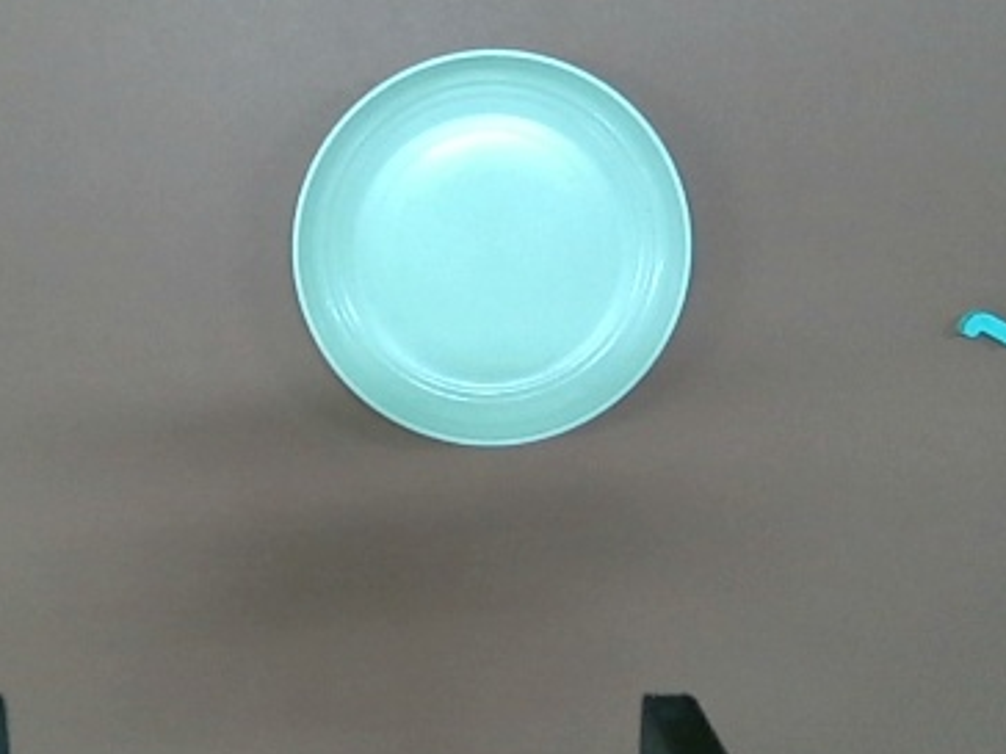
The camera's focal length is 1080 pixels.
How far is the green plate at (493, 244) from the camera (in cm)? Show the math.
Real size ≈ 19.6 cm
Edge pixels: (294, 247), (689, 247)
Apparent size = 689 - 294 = 395 px
Depth = focal length · real size / apparent size = 1080 · 19.6 / 395 = 53.6 cm
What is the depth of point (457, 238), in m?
0.55
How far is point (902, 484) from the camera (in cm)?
57.3
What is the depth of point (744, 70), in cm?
54.2
